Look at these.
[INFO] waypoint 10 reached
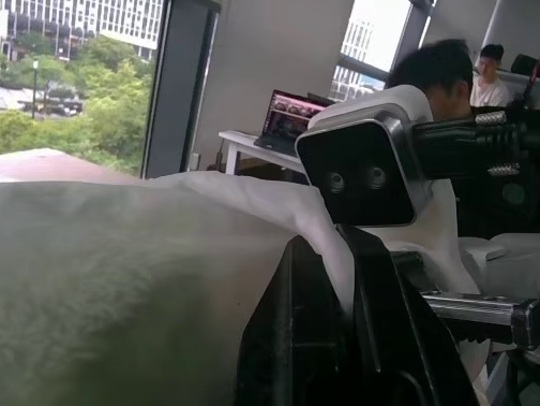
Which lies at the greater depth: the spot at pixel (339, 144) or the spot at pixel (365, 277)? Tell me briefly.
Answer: The more distant is the spot at pixel (339, 144).
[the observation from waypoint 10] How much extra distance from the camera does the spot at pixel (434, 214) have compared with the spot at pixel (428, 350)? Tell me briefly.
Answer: I'd say 8.5cm.
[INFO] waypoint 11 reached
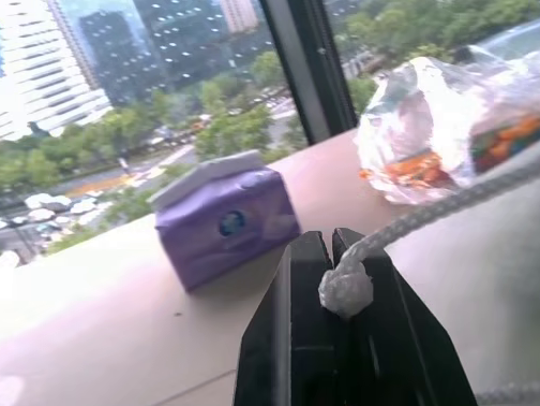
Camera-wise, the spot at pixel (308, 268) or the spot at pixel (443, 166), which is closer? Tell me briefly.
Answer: It's the spot at pixel (308, 268).
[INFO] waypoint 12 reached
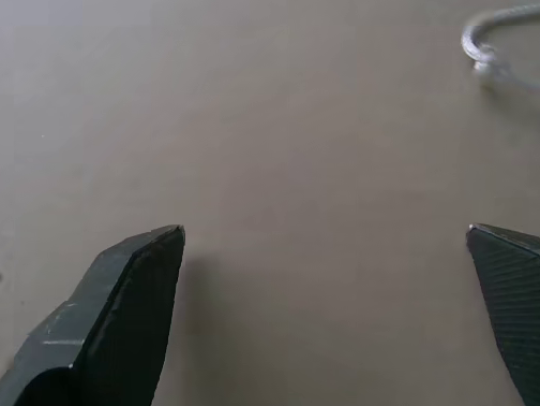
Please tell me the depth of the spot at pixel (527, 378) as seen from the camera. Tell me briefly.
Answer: The camera is 7.5cm from the spot at pixel (527, 378).
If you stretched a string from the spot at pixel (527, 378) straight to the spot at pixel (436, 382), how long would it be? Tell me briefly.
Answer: Estimated: 1.7cm.
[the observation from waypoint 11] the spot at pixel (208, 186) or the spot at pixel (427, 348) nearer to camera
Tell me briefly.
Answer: I'd say the spot at pixel (427, 348).
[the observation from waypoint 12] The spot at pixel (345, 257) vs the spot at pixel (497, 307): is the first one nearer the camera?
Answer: no
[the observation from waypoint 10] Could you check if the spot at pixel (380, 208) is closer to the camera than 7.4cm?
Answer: no
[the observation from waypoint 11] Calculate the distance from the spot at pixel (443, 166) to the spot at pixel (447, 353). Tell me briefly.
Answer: It comes to 36.2cm.
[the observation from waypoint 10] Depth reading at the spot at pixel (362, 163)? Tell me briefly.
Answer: That's 13.4cm.
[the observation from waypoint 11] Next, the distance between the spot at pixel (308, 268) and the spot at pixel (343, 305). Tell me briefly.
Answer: It's about 1.0cm.
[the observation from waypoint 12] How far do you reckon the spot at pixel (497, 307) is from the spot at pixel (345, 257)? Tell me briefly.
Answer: Estimated: 3.6cm.
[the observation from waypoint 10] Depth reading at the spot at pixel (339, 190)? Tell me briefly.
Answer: It's 14.0cm away.
